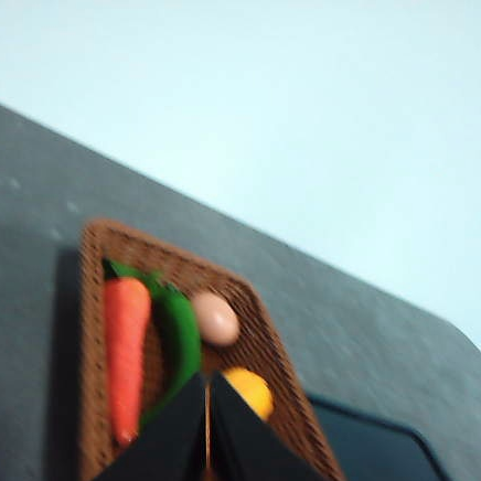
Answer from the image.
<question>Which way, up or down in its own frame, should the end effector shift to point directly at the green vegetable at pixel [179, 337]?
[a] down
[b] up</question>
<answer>a</answer>
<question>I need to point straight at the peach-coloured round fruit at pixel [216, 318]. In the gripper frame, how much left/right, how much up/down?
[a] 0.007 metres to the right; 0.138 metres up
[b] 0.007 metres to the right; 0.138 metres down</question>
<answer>b</answer>
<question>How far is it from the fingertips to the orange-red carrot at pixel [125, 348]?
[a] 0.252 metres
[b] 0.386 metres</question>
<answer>a</answer>
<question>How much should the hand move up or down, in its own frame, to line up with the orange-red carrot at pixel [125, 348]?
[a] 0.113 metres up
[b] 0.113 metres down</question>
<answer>b</answer>
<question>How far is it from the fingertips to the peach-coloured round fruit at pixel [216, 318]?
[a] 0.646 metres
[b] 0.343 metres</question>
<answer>b</answer>
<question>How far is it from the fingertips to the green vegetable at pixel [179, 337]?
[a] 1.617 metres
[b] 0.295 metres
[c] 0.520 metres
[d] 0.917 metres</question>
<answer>b</answer>
